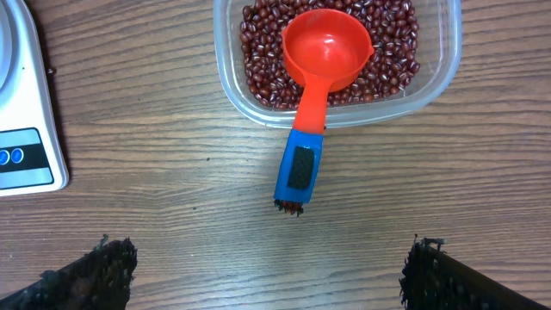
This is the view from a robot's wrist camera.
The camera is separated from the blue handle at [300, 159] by 17.4 cm.
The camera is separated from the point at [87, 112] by 27.3 cm.
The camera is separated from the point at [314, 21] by 21.7 cm.
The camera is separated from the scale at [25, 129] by 25.6 cm.
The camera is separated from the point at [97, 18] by 26.3 cm.
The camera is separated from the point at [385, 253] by 26.9 cm.
